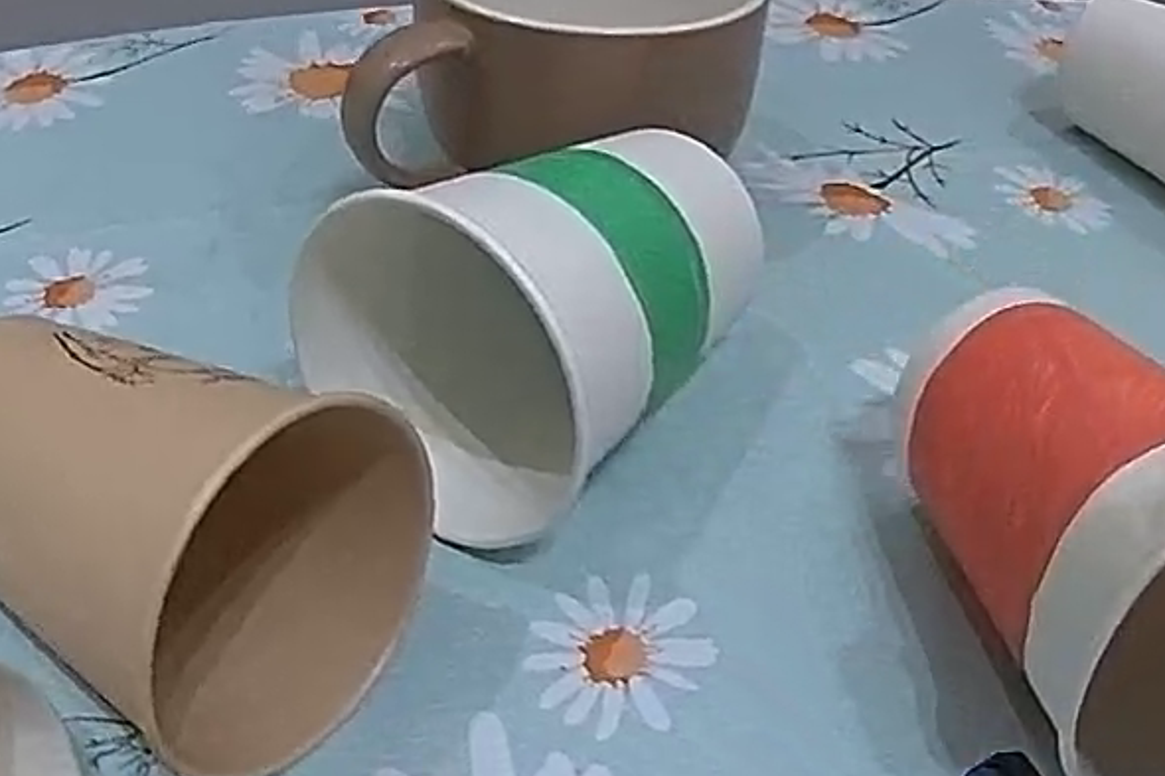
Q: With the camera looking straight north, which compass direction, west or east, leads from the brown cup at pixel (141, 569) toward the small white cup at pixel (526, 310)?
A: East.
Q: If a robot mixed up left and right and fetched what it thought was the left one of the small white cup at pixel (526, 310) and the brown cup at pixel (141, 569) in this image, which would it bring, the small white cup at pixel (526, 310) or the brown cup at pixel (141, 569)?
A: The small white cup.
